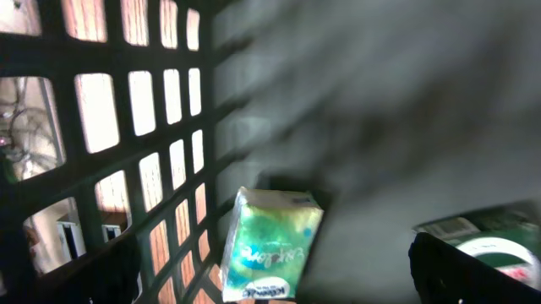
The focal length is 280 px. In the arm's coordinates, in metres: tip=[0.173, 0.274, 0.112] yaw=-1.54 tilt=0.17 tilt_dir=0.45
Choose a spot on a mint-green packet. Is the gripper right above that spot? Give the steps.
Mint-green packet: pixel (276, 215)
Going straight down, the gripper lands at: (281, 160)
Error right in the image ≈ -0.002 m
Error up in the image ≈ -0.022 m
Image right, in the arm's axes = (cos(yaw), sin(yaw)) = (cos(-1.54), sin(-1.54)) = (0.031, -1.000)
Image up, in the arm's axes = (-sin(yaw), cos(yaw)) = (1.000, 0.031)
Move = error right × image right + error up × image up = -0.002 × (0.031, -1.000) + (-0.022) × (1.000, 0.031) = (-0.022, 0.001) m
New position = tip + move = (0.173, 0.274) + (-0.022, 0.001) = (0.151, 0.275) m
Distance to move = √((-0.022)² + 0.001²) = 0.022 m
Lined up (within 0.02 m)? 0.022 ≥ 0.02, so no
